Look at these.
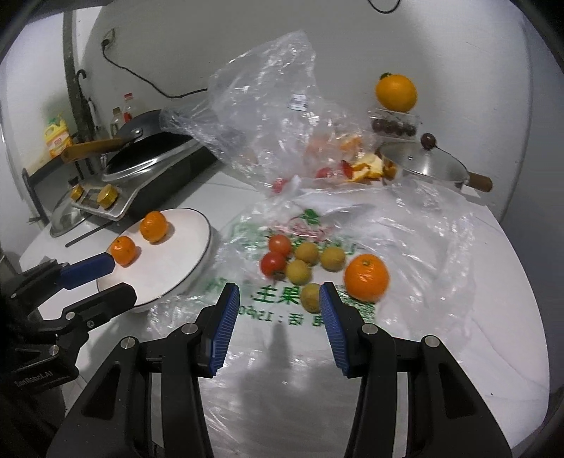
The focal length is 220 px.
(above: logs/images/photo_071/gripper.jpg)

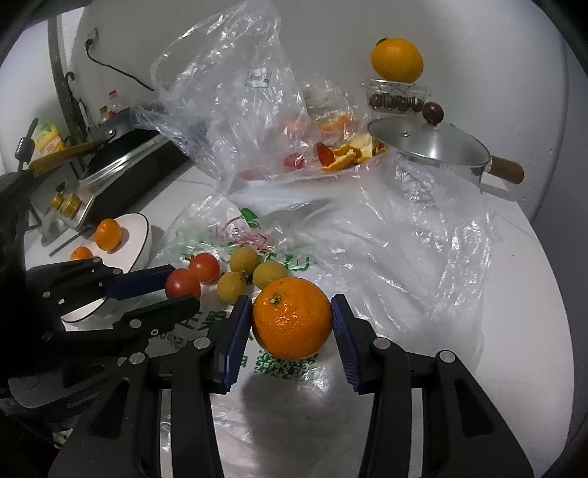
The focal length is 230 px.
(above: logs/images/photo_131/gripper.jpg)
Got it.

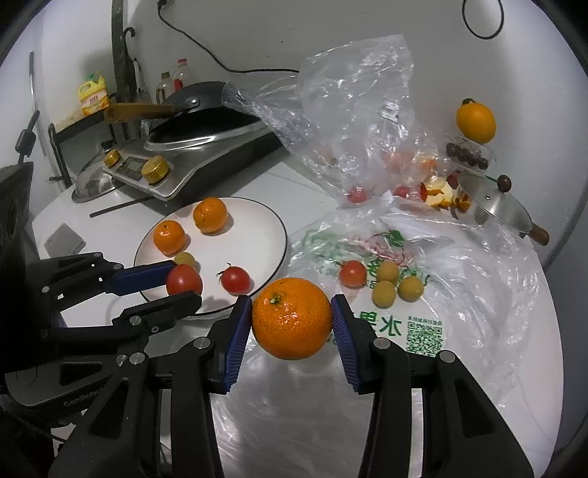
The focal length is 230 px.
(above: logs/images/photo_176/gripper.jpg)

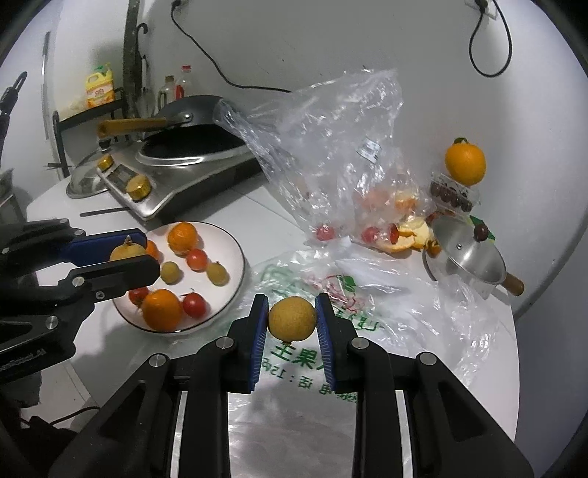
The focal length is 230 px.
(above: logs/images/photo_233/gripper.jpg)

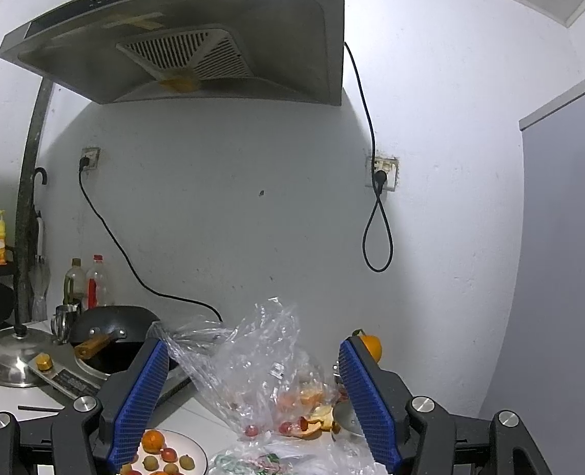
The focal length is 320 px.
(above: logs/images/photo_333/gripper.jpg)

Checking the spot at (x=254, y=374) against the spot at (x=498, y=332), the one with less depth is the spot at (x=254, y=374).
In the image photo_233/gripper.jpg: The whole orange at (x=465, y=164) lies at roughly 0.33 m from the camera.
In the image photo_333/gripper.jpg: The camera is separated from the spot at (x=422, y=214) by 0.85 m.
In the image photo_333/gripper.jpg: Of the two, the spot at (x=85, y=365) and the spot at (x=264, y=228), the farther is the spot at (x=264, y=228).
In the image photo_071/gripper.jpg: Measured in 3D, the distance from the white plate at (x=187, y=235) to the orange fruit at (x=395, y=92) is 0.48 m.
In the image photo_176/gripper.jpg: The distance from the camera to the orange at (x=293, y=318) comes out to 0.10 m.
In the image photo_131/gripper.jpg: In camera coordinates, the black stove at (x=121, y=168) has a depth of 0.28 m.
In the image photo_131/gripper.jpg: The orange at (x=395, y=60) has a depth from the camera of 0.25 m.
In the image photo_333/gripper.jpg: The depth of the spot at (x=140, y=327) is 0.71 m.
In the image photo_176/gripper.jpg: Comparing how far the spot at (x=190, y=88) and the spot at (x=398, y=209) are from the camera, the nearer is the spot at (x=398, y=209).
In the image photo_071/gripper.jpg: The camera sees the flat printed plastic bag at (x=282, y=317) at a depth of 0.19 m.
